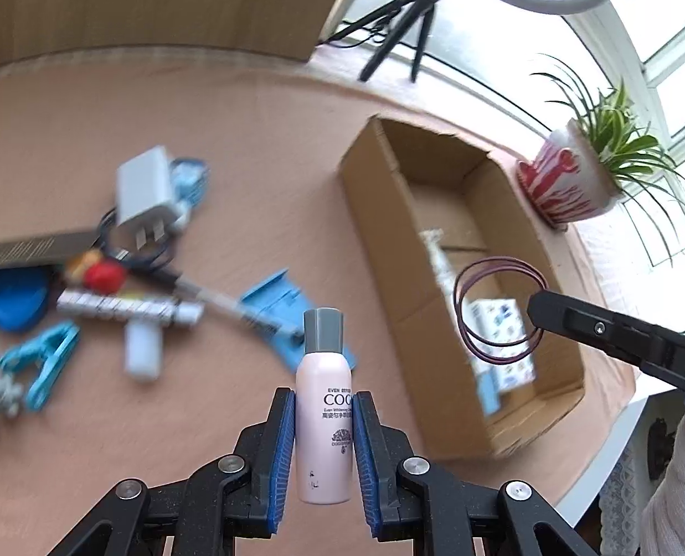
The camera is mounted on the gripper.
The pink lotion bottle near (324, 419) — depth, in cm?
11.0 cm
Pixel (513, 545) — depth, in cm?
4.7 cm
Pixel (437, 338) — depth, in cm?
21.3 cm
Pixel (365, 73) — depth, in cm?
43.5 cm
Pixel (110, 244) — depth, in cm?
17.5 cm
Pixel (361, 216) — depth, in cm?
28.1 cm
